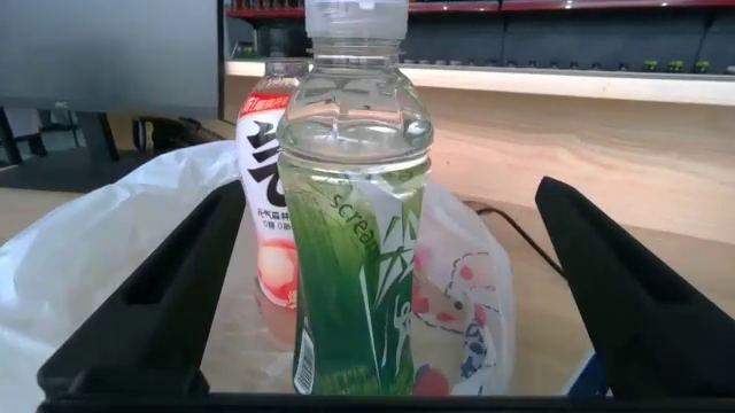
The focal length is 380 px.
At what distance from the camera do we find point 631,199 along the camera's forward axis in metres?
0.45

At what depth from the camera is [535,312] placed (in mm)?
314

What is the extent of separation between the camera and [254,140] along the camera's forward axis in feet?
0.69

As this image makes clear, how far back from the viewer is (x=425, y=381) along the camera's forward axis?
242mm

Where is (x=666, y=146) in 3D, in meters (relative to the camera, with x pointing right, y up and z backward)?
(0.334, 0.065, -0.418)

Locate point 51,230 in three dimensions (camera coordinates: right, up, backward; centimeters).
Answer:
(-16.3, -1.3, -19.4)

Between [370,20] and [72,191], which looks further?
[72,191]

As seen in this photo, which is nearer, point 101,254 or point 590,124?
point 101,254

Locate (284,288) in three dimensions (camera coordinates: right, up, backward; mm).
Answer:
(-54, -55, -247)

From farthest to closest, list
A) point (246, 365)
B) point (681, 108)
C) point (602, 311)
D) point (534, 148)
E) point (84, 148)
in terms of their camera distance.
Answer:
1. point (84, 148)
2. point (534, 148)
3. point (681, 108)
4. point (246, 365)
5. point (602, 311)

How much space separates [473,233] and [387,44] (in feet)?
0.62

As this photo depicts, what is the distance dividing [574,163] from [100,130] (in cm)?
67.7

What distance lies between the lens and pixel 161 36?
0.51 metres

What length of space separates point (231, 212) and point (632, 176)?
0.49 meters

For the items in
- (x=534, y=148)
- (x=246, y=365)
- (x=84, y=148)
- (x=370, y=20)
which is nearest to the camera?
(x=370, y=20)

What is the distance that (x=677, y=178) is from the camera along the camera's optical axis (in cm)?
42.3

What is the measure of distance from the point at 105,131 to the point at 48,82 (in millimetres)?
90

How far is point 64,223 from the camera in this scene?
0.20 meters

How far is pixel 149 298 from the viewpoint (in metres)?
0.08

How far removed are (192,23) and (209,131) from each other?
233 mm

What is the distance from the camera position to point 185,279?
0.08 metres

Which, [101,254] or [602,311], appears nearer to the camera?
[602,311]

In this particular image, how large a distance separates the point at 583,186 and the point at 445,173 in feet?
0.59
